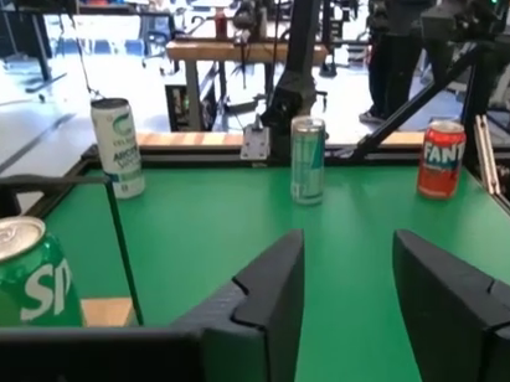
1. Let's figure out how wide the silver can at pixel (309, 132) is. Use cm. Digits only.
4.9
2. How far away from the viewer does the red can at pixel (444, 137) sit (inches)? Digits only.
26.4
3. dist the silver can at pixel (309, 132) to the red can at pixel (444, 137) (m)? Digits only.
0.231
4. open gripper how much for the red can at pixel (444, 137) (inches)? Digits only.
2.7
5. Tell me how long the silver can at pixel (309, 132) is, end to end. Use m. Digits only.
0.141
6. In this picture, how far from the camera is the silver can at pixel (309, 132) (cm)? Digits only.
61.8
